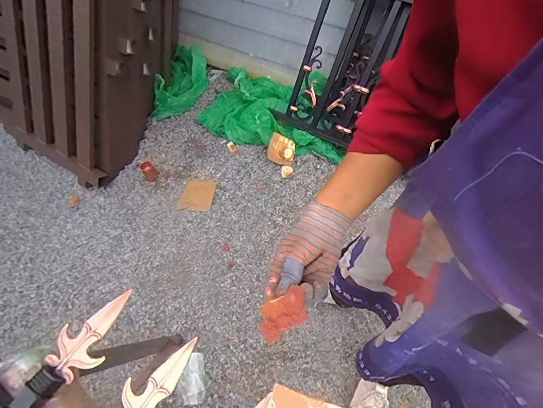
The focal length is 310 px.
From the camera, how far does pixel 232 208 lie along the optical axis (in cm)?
132.9

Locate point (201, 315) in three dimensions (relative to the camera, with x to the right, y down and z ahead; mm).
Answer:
(-247, 393, 1100)

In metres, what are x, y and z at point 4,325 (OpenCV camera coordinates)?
(-0.918, 0.419, 1.069)

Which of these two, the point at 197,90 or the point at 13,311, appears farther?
the point at 197,90

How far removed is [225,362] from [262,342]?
13.5cm

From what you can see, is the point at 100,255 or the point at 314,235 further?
the point at 100,255

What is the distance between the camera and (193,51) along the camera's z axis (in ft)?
5.537

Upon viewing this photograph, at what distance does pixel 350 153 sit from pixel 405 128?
0.070m

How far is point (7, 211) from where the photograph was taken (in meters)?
1.262

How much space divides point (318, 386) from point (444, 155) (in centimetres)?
97.7

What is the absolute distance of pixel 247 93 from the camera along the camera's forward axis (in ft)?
5.302

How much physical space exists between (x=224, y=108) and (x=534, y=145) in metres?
1.526

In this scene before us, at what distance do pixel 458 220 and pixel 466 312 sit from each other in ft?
0.452

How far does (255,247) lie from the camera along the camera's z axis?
4.074 ft

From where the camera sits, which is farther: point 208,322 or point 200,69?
point 200,69

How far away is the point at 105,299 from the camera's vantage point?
1.126 metres

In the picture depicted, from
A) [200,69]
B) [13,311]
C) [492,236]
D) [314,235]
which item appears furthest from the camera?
[200,69]

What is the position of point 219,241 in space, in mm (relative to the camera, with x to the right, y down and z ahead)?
(-208, 151, 1251)

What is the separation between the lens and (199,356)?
3.370 feet

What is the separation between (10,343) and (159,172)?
2.647 ft

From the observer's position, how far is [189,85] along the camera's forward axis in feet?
5.490

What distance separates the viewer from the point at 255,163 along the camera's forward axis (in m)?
1.470

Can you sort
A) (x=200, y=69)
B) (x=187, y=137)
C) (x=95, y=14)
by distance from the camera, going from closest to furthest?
(x=95, y=14), (x=187, y=137), (x=200, y=69)
